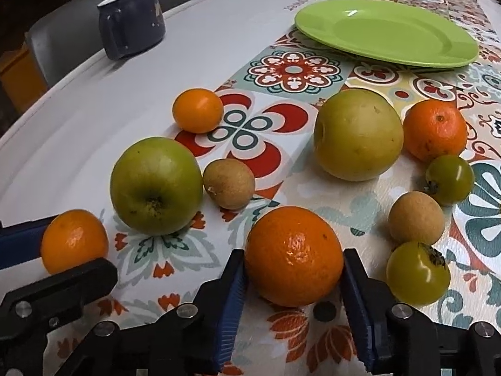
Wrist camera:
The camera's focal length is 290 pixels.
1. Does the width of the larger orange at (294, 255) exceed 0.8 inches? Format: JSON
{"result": true}
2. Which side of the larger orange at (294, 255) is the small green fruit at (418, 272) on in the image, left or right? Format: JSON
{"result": "right"}
